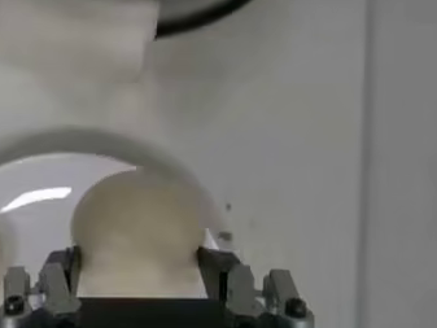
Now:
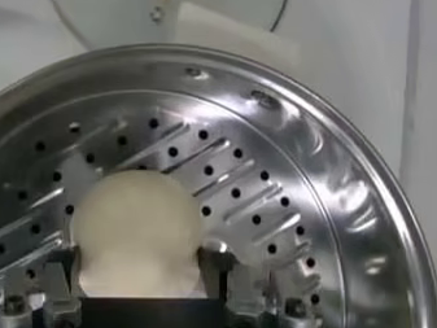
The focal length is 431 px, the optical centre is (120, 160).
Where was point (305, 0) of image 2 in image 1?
out of view
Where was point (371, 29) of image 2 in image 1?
out of view
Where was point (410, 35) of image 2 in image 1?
out of view
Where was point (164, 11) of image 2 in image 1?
out of view
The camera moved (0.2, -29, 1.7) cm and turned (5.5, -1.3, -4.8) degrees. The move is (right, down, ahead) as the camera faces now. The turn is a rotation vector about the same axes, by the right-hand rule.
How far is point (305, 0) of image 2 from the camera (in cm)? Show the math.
Same point in image 1: out of view, so can't triangulate
Depth: about 49.6 cm
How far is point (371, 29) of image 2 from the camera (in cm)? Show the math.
Same point in image 1: out of view, so can't triangulate
Depth: about 50.2 cm
